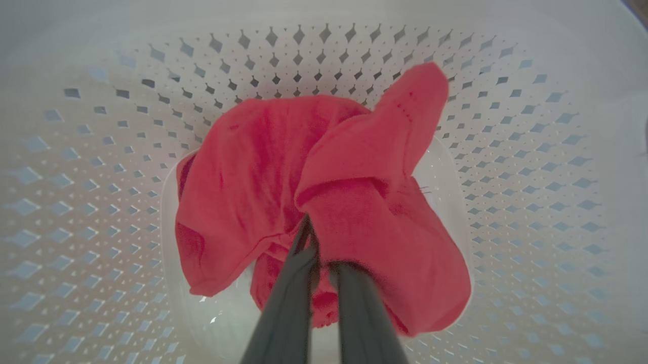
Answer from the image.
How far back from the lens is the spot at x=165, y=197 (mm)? 196
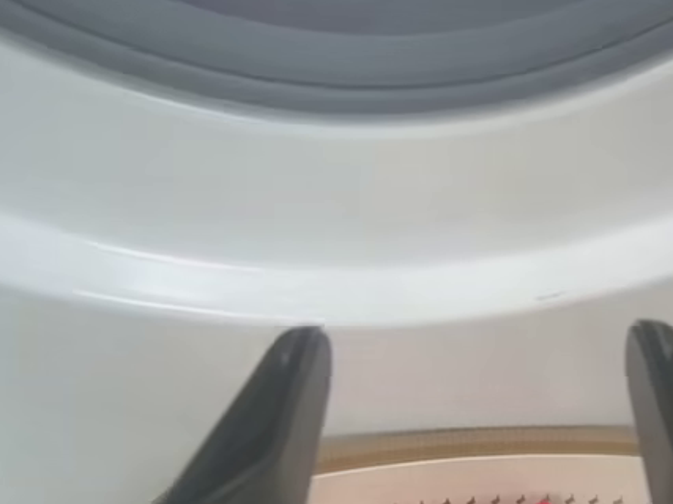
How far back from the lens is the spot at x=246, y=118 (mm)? 247
